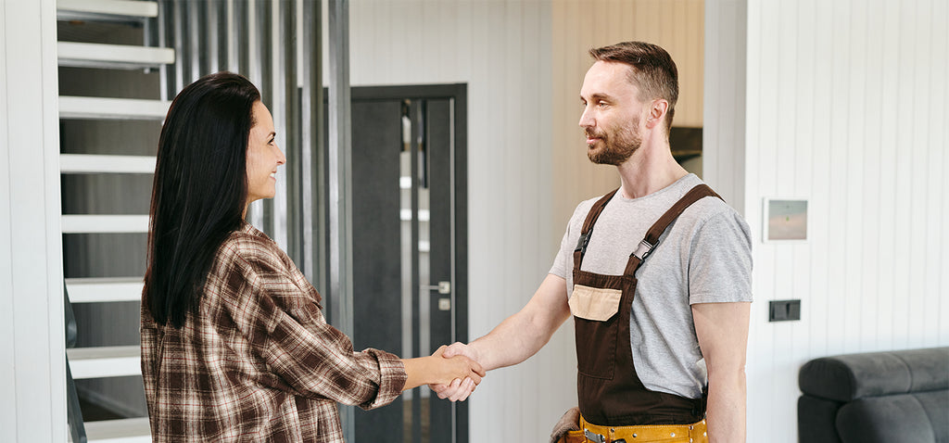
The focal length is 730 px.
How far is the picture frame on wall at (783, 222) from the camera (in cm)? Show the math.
Edges: (765, 220), (808, 220)
Actual size ≈ 16.4 cm
Size in the image = 808 - 765 = 43 px
Distance from the camera = focal length · actual size / size in the image = 730 · 16.4 / 43 = 278.4 cm
